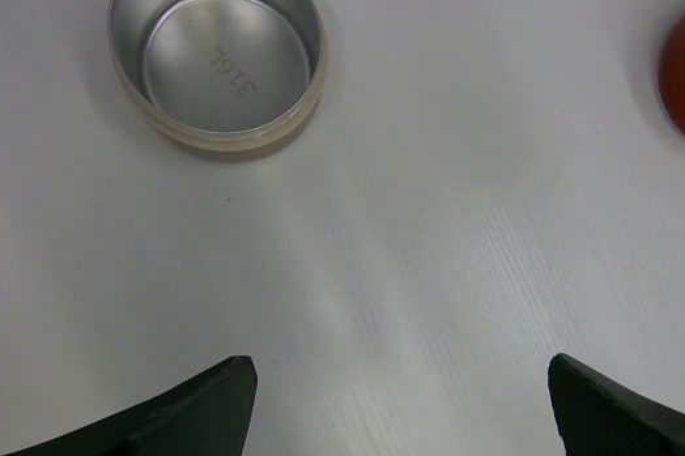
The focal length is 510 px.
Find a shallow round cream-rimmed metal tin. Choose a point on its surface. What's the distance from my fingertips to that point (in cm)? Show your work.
Where the fingertips would meet: at (396, 368), depth ≈ 14.9 cm
Shallow round cream-rimmed metal tin: at (222, 67), depth ≈ 31.5 cm
Ahead = object depth - fingertip depth = 31.5 - 14.9 = 16.6 cm
Right of the fingertips ≈ -10.7 cm
Down from the fingertips ≈ -16.5 cm
Straight-line distance = sqrt(ahead^2 + right^2 + down^2) = sqrt(16.6^2 + (-10.7)^2 + (-16.5)^2) = 25.7 cm
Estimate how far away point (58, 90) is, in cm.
30.1
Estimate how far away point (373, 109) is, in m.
0.337
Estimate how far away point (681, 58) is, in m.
0.351
